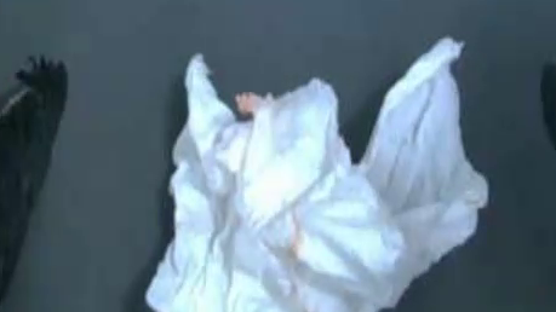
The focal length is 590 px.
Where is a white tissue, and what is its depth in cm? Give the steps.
Location: (302, 241)
Endpoints: (171, 184), (469, 237)
Size in the image = sqrt((469 - 171)^2 + (237 - 184)^2) = 303 px
True size: about 8.0 cm
Depth = focal length * true size / size in the image = 590 * 8.0 / 303 = 15.6 cm
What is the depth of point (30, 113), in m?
0.106
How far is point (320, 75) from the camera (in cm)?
19.0
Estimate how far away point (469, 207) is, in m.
0.161
